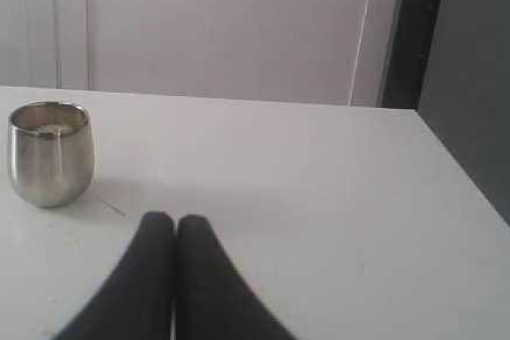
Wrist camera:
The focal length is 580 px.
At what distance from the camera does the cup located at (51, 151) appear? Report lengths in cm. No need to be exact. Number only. 49
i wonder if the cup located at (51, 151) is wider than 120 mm no
